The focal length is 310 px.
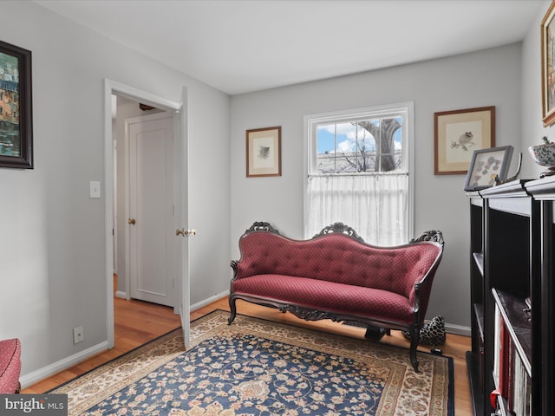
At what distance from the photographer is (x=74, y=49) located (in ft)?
7.63

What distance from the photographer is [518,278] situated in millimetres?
1428

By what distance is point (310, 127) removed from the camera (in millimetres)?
3570

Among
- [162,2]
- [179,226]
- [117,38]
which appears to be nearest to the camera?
[162,2]

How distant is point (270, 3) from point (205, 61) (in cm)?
111

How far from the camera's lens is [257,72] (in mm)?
3277

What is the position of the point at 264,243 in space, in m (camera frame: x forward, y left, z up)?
(3.45, 0.14, -0.39)

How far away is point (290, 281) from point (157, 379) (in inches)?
52.5

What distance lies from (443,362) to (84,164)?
10.2 feet

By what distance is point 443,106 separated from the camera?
292 cm

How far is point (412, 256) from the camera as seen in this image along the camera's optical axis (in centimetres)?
274

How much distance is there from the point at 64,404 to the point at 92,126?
1.89 metres

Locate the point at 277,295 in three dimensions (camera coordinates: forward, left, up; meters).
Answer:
(2.82, 0.00, -0.79)

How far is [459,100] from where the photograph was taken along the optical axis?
2.86 metres

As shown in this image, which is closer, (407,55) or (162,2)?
(162,2)

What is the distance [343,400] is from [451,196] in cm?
201

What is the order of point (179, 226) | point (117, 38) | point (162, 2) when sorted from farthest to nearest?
point (179, 226) > point (117, 38) > point (162, 2)

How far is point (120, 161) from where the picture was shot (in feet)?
13.0

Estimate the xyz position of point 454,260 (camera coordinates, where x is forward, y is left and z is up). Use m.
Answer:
(2.88, -1.63, -0.48)

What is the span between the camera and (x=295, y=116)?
11.9 feet

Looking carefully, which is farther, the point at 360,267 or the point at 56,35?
the point at 360,267

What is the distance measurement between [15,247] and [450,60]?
3.75m

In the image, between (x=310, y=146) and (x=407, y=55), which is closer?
(x=407, y=55)
